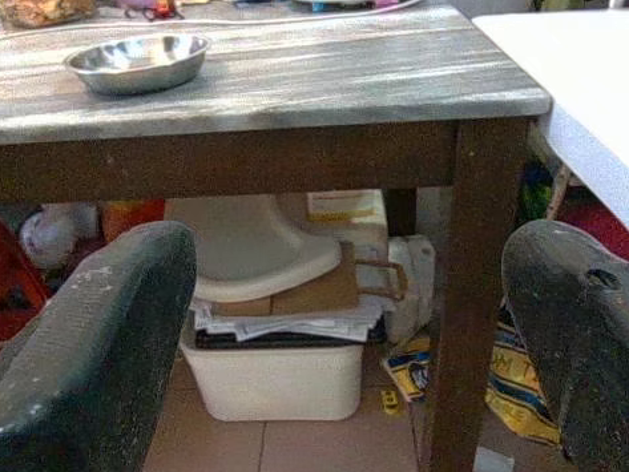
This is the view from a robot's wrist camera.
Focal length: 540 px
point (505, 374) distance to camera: 38.3 inches
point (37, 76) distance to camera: 22.7 inches
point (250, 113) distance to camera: 17.1 inches
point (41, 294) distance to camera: 35.5 inches
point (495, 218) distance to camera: 20.1 inches
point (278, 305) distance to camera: 35.8 inches
